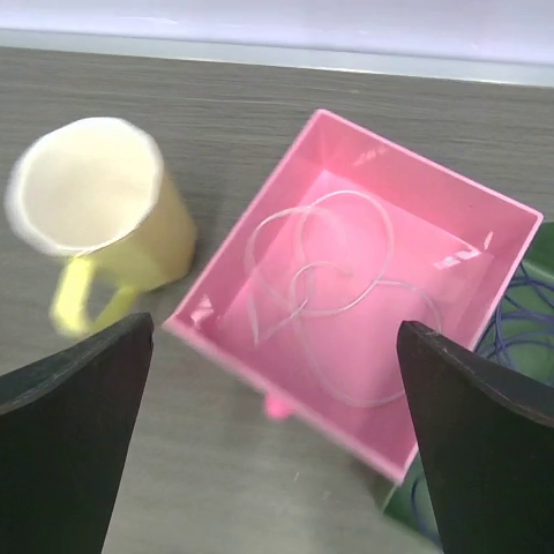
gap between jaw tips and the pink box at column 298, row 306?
0.167 m
